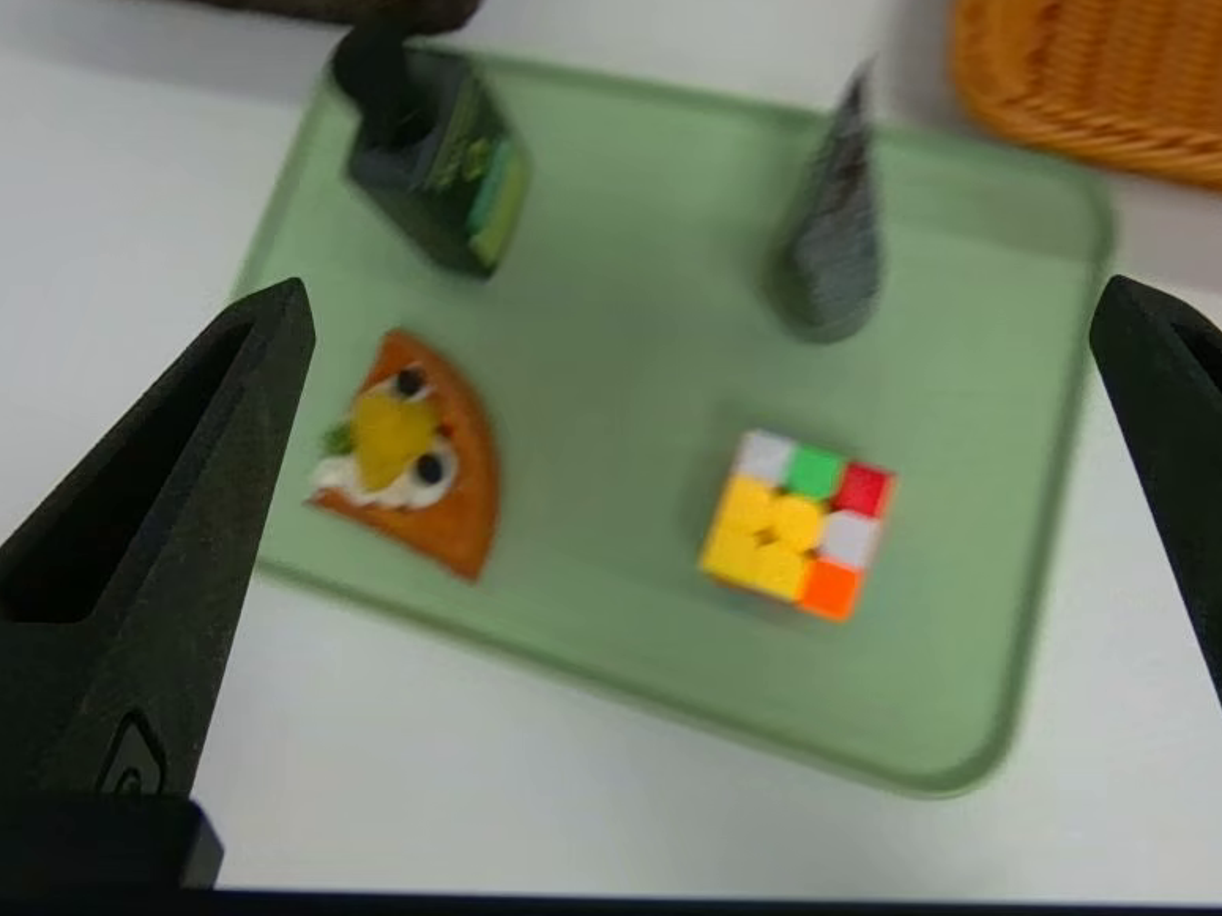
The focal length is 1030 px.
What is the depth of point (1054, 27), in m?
0.46
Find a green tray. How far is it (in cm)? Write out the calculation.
Position in the image: (626, 353)
Edge pixels: (591, 681), (708, 94)
Span in the image = √((708 - 591)² + (681 - 94)²) = 599 px
Real span ≈ 27.0 cm
Depth = focal length × real span / span in the image = 1030 × 27.0 / 599 = 46.4 cm
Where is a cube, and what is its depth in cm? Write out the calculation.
Position in the image: (801, 511)
Edge pixels: (721, 498), (876, 551)
Span in the image = √((876 - 721)² + (551 - 498)²) = 164 px
Real span ≈ 5.8 cm
Depth = focal length × real span / span in the image = 1030 × 5.8 / 164 = 36.4 cm
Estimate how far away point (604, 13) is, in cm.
51.1
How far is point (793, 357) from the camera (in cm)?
44.3
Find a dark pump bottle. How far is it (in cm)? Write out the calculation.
Position in the image: (437, 161)
Edge pixels: (372, 201), (483, 90)
Span in the image = √((483 - 372)² + (201 - 90)²) = 157 px
Real span ≈ 6.2 cm
Depth = focal length × real span / span in the image = 1030 × 6.2 / 157 = 40.7 cm
